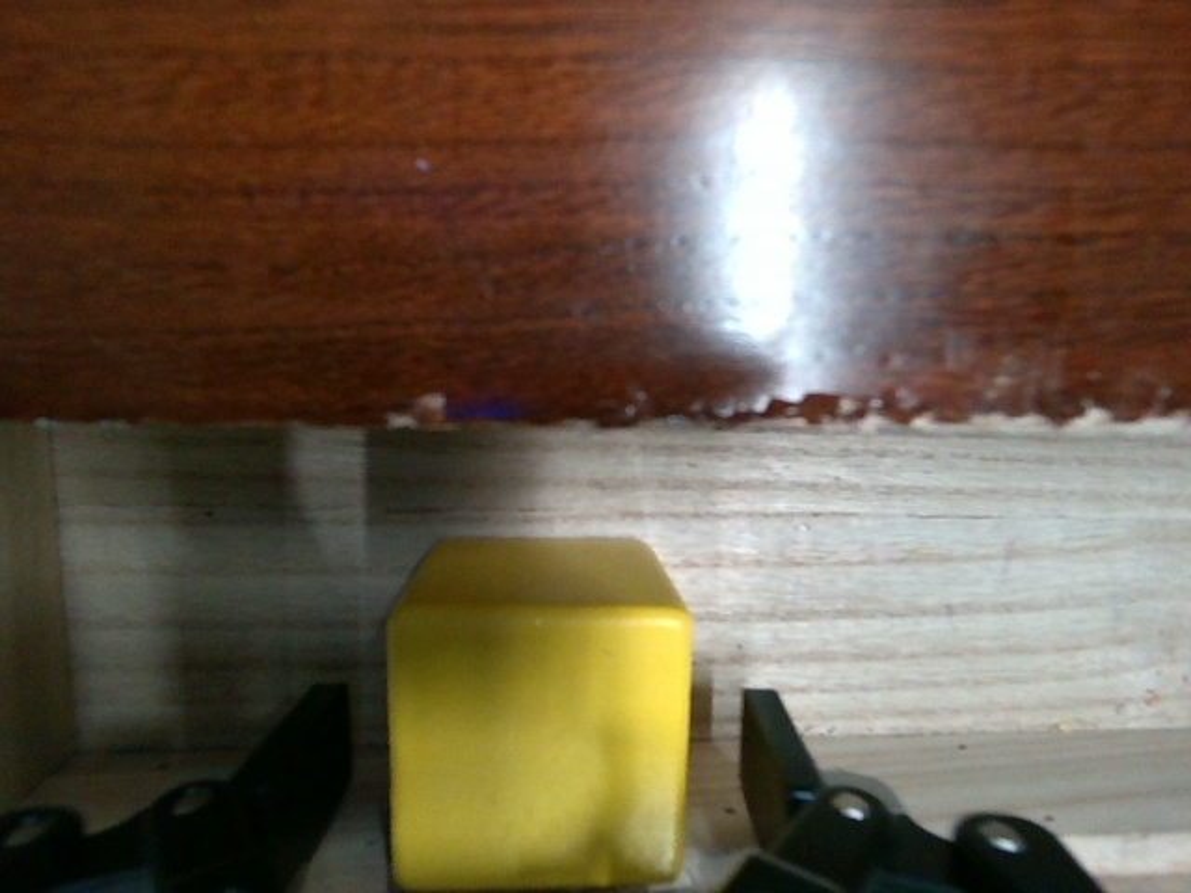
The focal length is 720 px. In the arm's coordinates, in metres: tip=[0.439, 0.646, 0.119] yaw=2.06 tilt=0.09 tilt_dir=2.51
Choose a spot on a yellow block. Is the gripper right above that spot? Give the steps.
Yellow block: pixel (538, 717)
Going straight down, the gripper lands at: (552, 711)
Gap right in the image ≈ -0.004 m
Gap up in the image ≈ 0.019 m
Image right, in the arm's axes = (cos(yaw), sin(yaw)) = (cos(2.06), sin(2.06)) = (-0.470, 0.883)
Image up, in the arm's axes = (-sin(yaw), cos(yaw)) = (-0.883, -0.470)
Move = gap right × image right + gap up × image up = -0.004 × (-0.470, 0.883) + 0.019 × (-0.883, -0.470) = (-0.015, -0.012) m
Target = tip + move = (0.439, 0.646) + (-0.015, -0.012) = (0.424, 0.634) m
Length of the move = √((-0.015)² + (-0.012)²) = 0.019 m
Lined up (within 0.02 m)? 0.019 < 0.02, so yes
